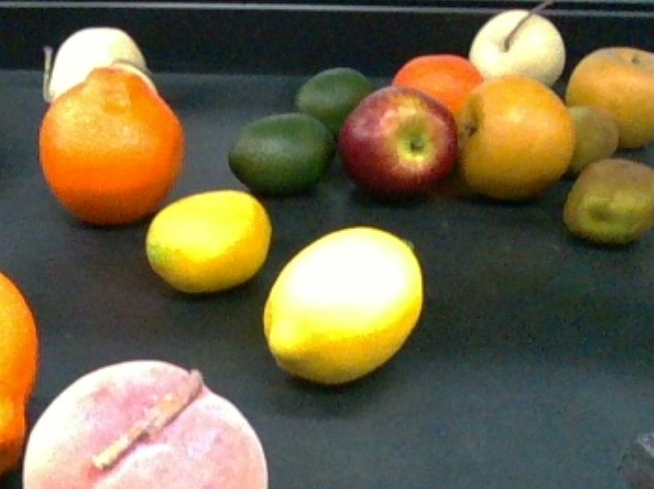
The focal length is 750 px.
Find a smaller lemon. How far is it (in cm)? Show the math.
Location: (208, 240)
Edges: (146, 258), (270, 227)
Size in pixels = sqrt((270 - 146)^2 + (258 - 227)^2) = 128 px
Real size ≈ 7.7 cm
Depth = focal length * real size / size in pixels = 750 * 7.7 / 128 = 45.1 cm
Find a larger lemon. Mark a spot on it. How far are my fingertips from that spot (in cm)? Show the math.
Where the fingertips would meet: pixel (291, 461), depth ≈ 10.0 cm
Larger lemon: pixel (343, 304), depth ≈ 34.9 cm
Forward = object depth - fingertip depth = 34.9 - 10.0 = 24.9 cm
Right of the fingertips ≈ 4.4 cm
Down from the fingertips ≈ -1.8 cm
Total distance = sqrt(forward^2 + right^2 + down^2) = sqrt(24.9^2 + 4.4^2 + (-1.8)^2) = 25.3 cm
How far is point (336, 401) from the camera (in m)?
0.367
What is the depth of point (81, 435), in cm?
24.2
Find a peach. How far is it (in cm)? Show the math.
Location: (145, 473)
Edges: (25, 464), (266, 480)
Size in pixels = sqrt((266 - 25)^2 + (480 - 464)^2) = 242 px
Real size ≈ 8.2 cm
Depth = focal length * real size / size in pixels = 750 * 8.2 / 242 = 25.4 cm
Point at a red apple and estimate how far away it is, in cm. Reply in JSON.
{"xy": [398, 141], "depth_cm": 53.0}
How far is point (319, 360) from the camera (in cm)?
35.4
